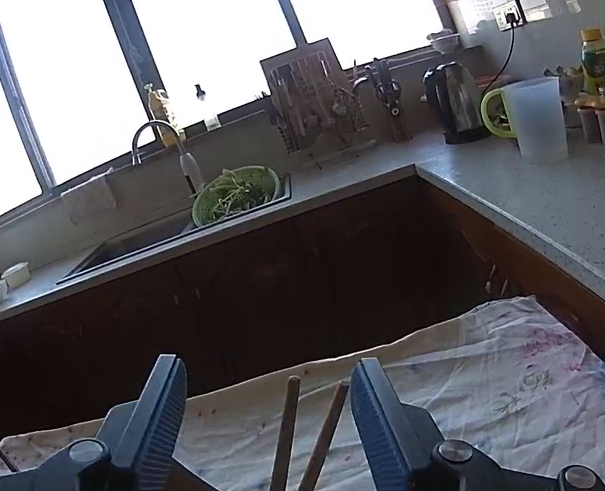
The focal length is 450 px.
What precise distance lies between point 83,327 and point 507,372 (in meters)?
1.250

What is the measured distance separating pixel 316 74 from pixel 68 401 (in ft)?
4.727

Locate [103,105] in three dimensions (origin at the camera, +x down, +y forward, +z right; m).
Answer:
(-0.634, 1.782, -0.881)

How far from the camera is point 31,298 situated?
1.239 m

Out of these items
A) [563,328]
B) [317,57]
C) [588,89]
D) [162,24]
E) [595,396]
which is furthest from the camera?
[162,24]

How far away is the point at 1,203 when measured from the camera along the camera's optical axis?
186.8 cm

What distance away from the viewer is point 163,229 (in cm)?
157.4

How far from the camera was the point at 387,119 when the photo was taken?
1496mm

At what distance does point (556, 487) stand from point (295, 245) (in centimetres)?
115.0

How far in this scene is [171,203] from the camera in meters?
1.699

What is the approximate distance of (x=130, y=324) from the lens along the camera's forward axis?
1.269 metres

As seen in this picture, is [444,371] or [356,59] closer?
[444,371]

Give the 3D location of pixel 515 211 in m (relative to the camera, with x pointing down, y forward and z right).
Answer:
(-0.054, 0.637, 0.333)

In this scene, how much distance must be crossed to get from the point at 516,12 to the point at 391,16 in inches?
24.99

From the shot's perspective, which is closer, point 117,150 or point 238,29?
point 238,29

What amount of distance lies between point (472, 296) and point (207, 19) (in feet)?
4.939

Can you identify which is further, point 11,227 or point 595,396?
point 11,227

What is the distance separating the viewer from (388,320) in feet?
4.234

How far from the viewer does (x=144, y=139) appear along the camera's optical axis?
1.708 metres

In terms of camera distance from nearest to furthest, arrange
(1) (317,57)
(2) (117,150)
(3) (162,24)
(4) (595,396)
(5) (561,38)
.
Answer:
(4) (595,396) → (5) (561,38) → (1) (317,57) → (3) (162,24) → (2) (117,150)

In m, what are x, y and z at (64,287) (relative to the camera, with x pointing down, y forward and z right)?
(0.128, 1.228, -0.728)

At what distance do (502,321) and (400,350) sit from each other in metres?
0.123

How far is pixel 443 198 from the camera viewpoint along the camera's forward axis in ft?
3.259
